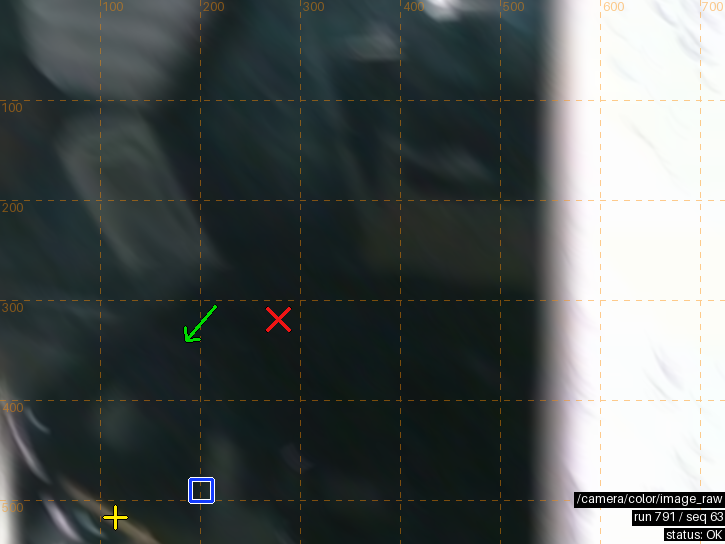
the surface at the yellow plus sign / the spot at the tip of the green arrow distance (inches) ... 2.5
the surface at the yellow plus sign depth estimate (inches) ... 10.8
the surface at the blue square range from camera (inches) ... 11.5
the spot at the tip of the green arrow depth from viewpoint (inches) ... 11.8
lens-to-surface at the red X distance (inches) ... 12.5
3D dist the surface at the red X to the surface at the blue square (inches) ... 2.6
